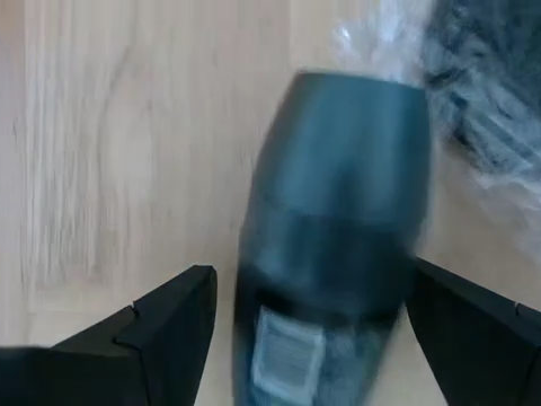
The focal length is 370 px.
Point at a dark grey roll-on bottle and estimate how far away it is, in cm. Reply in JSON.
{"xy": [337, 209], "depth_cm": 7.7}
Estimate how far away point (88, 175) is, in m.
0.123
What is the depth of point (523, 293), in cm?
10.8
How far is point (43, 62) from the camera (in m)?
0.125
